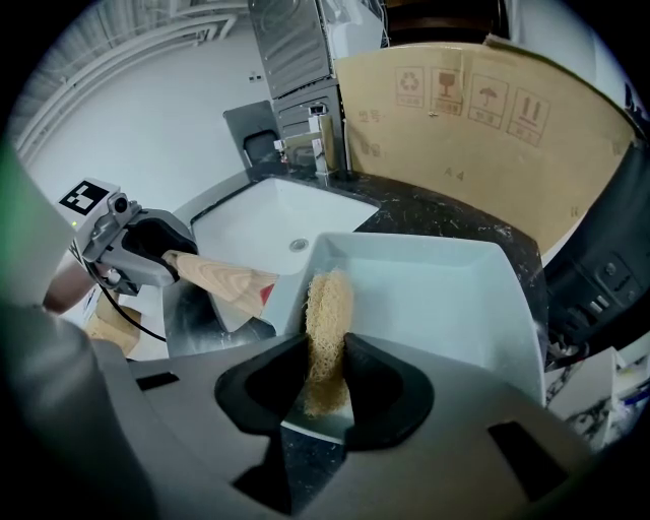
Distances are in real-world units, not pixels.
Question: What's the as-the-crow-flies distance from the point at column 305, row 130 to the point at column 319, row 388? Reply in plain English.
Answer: Measured point to point, the point at column 305, row 130 and the point at column 319, row 388 are 37.9 inches apart.

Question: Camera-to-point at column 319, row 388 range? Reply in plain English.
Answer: By my estimate, the point at column 319, row 388 is 3.5 inches from the camera.

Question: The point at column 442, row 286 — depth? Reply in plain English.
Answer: The range from the camera to the point at column 442, row 286 is 5.3 inches.

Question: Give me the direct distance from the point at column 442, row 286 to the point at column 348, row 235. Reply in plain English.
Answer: The point at column 442, row 286 and the point at column 348, row 235 sit about 4.4 inches from each other.

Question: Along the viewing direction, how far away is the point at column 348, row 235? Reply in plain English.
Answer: The camera's distance to the point at column 348, row 235 comes out to 6.1 inches.

